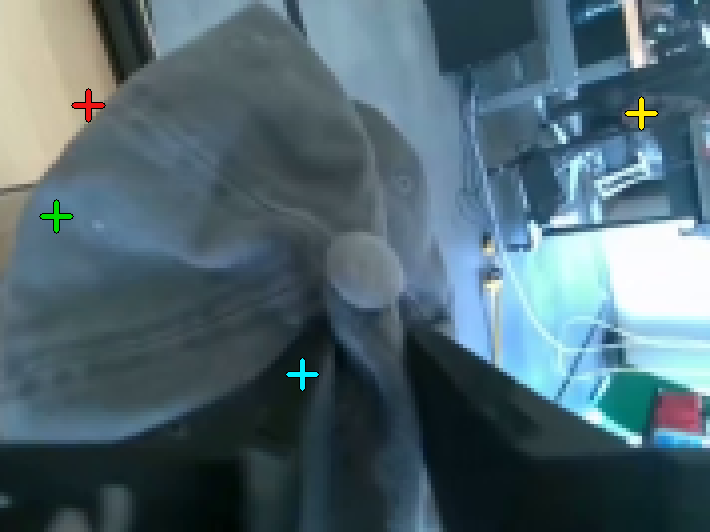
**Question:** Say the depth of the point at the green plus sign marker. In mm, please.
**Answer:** 112 mm

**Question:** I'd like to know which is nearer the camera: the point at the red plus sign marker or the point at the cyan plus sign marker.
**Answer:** The point at the cyan plus sign marker

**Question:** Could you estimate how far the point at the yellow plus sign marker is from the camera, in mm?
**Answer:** 2901 mm

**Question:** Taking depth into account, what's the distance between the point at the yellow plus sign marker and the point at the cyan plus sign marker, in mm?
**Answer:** 3398 mm

